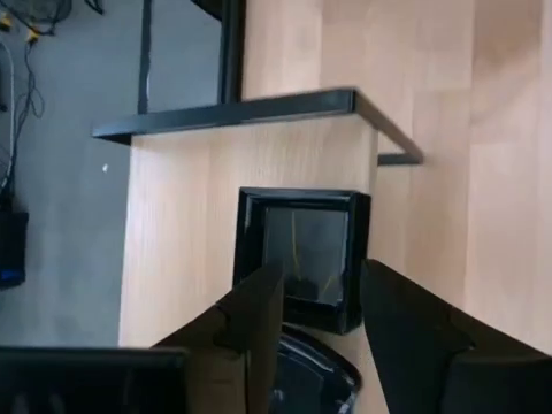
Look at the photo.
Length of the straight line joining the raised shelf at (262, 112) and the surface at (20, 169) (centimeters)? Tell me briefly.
Roughly 273 cm.
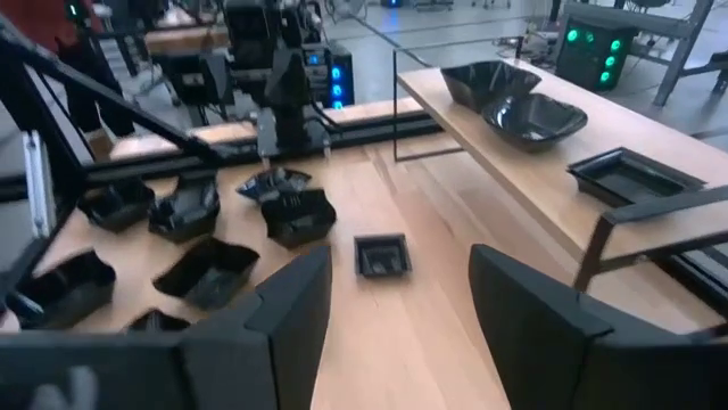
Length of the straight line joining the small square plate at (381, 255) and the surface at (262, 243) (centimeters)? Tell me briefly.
Roughly 16 cm.
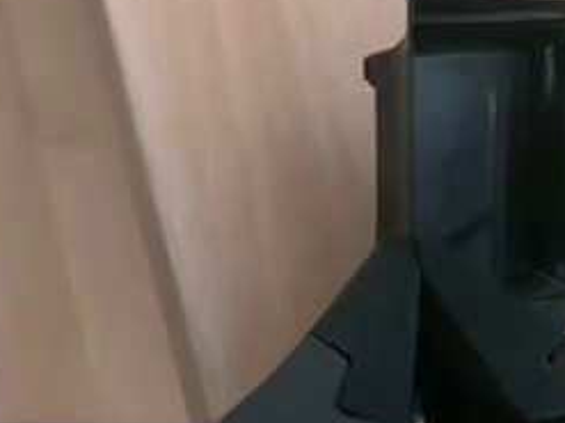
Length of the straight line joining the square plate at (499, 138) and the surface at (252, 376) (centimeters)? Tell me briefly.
Roughly 6 cm.
